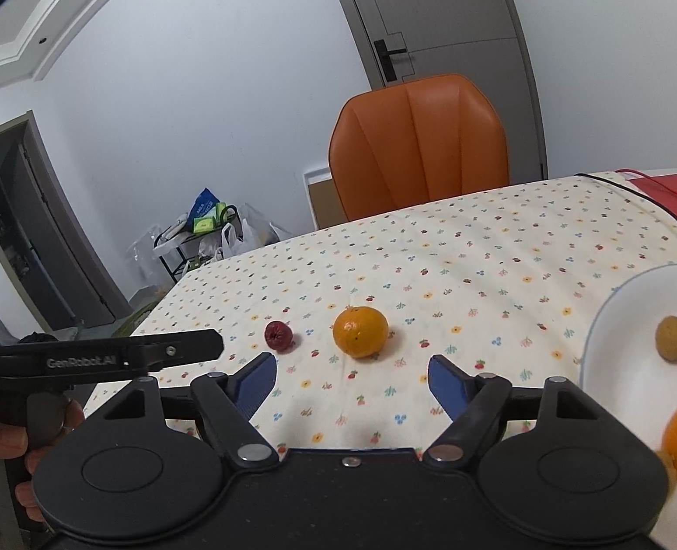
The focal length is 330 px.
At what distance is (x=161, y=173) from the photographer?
192.2 cm

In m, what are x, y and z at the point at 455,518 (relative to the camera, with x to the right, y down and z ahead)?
(0.018, 0.038, 0.038)

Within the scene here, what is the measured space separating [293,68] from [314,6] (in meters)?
0.386

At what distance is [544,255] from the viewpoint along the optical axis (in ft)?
0.842

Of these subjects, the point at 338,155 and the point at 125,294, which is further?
the point at 125,294

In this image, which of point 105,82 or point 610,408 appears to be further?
point 105,82

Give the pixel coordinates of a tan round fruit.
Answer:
[671,339]

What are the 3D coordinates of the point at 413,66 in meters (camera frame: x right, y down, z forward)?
(0.378, -1.084, 1.406)

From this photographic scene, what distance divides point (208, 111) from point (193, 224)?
71.6 centimetres

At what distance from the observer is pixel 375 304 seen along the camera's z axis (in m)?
0.291

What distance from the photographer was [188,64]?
149.9cm

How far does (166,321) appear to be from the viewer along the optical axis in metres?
0.410

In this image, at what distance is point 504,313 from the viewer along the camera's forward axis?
21.9cm

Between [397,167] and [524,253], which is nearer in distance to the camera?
[524,253]

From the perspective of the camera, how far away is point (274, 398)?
0.771 ft

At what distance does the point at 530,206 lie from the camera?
0.336 metres

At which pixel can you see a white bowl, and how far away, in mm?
(622, 341), 133 mm

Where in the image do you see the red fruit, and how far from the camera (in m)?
(278, 335), 0.271 m

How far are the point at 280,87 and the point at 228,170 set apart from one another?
23.96 inches

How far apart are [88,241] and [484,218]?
9.965 ft
